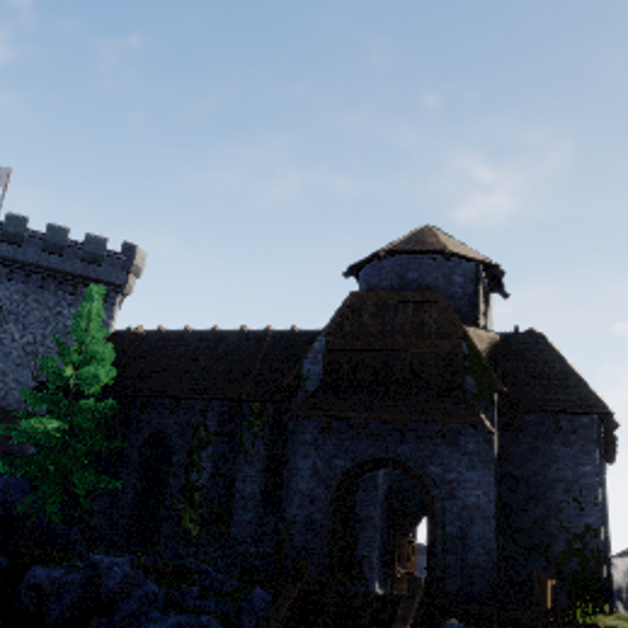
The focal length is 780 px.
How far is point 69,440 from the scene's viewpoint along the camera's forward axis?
95.5 feet

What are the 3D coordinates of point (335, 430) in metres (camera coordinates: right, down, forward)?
(0.62, 3.52, 25.16)

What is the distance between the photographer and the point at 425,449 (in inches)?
951

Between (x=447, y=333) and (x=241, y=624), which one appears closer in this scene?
(x=241, y=624)

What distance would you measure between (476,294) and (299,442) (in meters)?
9.17

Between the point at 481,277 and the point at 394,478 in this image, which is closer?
the point at 481,277

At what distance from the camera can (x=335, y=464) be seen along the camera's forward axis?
81.4ft

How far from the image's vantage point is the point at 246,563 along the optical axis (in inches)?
1083

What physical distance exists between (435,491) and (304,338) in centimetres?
962

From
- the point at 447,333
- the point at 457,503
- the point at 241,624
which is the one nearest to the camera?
the point at 241,624

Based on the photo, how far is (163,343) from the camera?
32863 millimetres

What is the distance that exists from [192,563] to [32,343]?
23.9 m

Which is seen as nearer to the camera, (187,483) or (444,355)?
(444,355)

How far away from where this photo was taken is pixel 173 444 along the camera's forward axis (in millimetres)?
30038

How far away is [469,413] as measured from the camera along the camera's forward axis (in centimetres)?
2349

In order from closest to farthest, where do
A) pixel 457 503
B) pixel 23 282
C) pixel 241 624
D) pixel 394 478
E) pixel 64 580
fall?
pixel 241 624
pixel 64 580
pixel 457 503
pixel 394 478
pixel 23 282

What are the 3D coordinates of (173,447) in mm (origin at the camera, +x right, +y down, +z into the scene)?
(-5369, 4874, 29986)

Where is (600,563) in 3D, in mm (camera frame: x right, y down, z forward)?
(8393, 7210, 24644)

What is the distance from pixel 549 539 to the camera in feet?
82.8

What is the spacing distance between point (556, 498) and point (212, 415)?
12.2 m

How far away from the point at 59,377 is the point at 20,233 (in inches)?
862

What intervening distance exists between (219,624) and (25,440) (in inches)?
468

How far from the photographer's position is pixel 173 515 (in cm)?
2916
